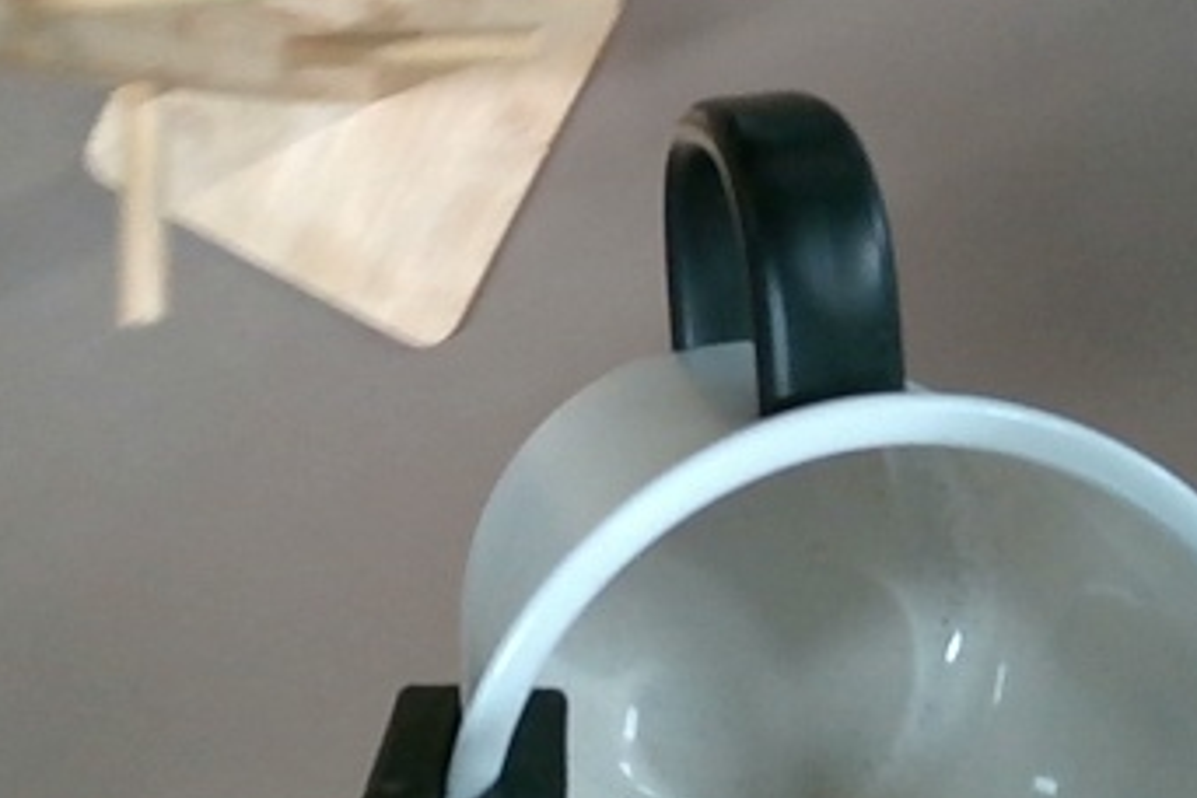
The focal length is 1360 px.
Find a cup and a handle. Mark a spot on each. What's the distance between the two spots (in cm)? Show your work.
Cup: at (925, 649), depth ≈ 21.2 cm
Handle: at (778, 232), depth ≈ 14.3 cm
Offset across the image ≈ 7.1 cm
Depth offset = 21.2 − 14.3 = 6.9 cm
Distance = √(offset across the image² + depth offset²) = √(7.1² + 6.9²) = 9.9 cm
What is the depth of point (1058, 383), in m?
0.526
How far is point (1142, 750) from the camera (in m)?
0.174
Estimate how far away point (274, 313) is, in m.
0.543
